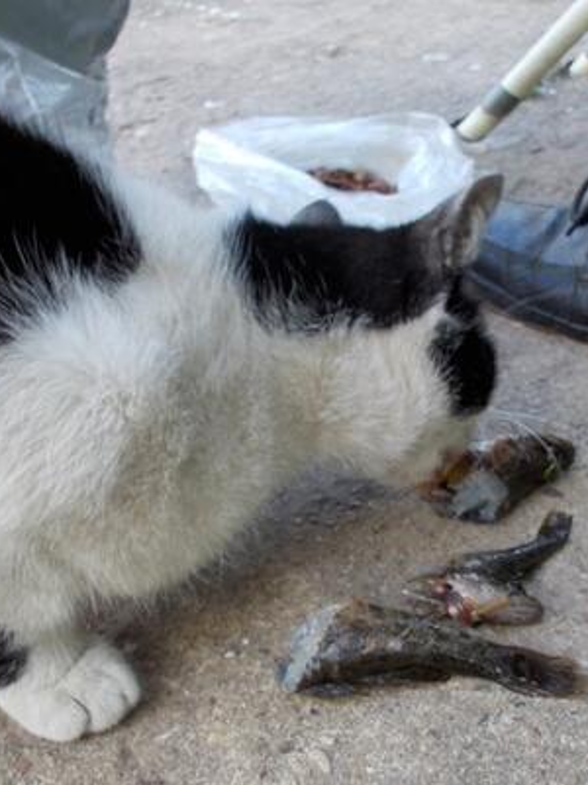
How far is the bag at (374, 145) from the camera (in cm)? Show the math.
Opposite edges: (195, 177), (476, 165)
Actual size ≈ 18.8 cm
Apparent size = √((476 − 195)² + (177 − 165)²) = 281 px
Focal length ≈ 1050 px
Distance from the camera = focal length × actual size / apparent size = 1050 × 18.8 / 281 = 70.2 cm
